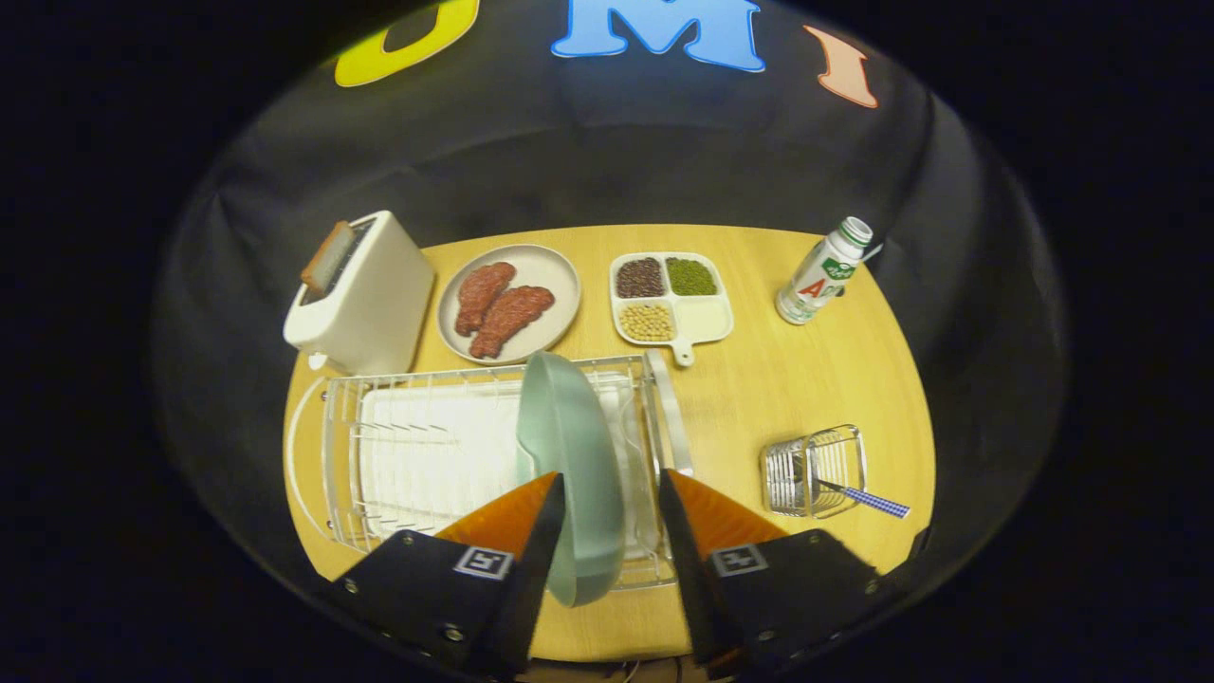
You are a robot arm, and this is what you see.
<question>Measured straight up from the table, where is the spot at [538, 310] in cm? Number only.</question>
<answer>2</answer>
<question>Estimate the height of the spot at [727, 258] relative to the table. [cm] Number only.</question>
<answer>0</answer>
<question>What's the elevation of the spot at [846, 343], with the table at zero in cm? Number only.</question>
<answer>0</answer>
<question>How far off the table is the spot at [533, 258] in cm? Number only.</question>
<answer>2</answer>
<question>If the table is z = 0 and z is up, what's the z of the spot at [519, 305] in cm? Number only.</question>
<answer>2</answer>
